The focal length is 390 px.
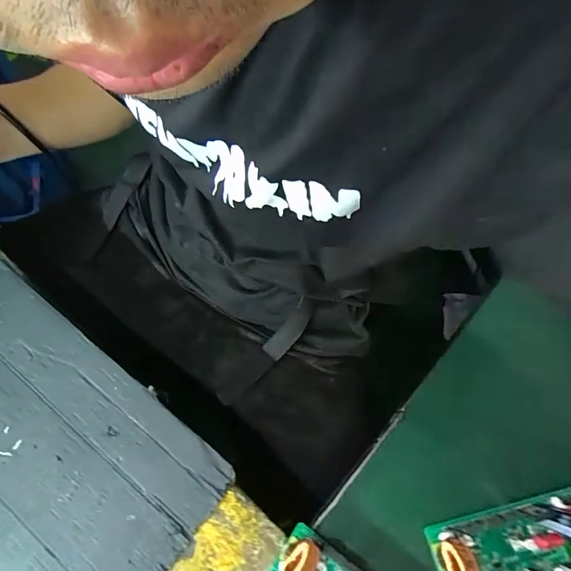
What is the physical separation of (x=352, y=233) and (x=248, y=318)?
19.7cm

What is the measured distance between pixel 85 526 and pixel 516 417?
0.428 m

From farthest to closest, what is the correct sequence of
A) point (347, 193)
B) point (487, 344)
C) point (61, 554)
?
point (487, 344), point (61, 554), point (347, 193)

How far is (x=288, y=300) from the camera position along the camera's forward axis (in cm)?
43.1

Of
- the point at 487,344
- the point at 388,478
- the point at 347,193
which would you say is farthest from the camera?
the point at 487,344

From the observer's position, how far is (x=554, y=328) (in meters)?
0.441

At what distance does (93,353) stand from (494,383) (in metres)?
0.418

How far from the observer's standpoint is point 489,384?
0.457m

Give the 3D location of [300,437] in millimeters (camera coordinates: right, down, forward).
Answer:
(14, 190, 487)

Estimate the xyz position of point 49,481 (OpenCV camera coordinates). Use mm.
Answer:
(-207, 172, 313)

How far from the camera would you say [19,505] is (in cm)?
30.5

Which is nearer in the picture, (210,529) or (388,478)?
(210,529)

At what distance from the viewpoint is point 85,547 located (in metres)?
0.302

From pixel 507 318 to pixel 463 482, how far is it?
0.179 metres

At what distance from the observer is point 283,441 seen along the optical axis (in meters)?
0.486

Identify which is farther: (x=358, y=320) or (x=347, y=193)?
(x=358, y=320)

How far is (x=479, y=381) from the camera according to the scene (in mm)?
461

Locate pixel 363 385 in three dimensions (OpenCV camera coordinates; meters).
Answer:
(0.091, 0.125, 0.501)

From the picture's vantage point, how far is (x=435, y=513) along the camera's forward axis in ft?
1.276

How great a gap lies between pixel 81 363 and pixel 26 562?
165mm

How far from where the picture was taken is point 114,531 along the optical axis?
309 millimetres

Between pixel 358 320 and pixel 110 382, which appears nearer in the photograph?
pixel 110 382

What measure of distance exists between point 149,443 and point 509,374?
0.377 metres
